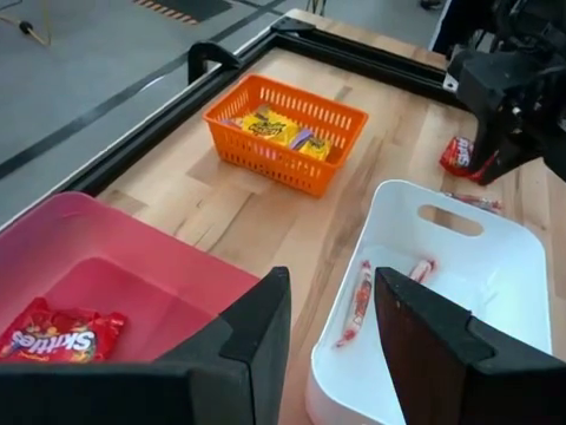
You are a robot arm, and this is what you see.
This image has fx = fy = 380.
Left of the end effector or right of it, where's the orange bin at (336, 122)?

Right.

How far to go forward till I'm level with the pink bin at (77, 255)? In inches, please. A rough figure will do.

7 in.

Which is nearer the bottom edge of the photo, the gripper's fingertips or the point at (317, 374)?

The point at (317, 374).

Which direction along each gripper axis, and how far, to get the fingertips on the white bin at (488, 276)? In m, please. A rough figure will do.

0.16 m to the right, then 0.11 m down, then 0.21 m forward.

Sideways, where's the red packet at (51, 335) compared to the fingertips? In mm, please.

184 mm to the left.

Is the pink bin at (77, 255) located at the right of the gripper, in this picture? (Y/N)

N.

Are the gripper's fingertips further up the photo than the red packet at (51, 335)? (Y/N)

Y.

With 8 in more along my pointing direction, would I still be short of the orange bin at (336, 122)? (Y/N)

Y.

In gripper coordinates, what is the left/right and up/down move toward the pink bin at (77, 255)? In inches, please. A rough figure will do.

8 in to the left, then 3 in down.

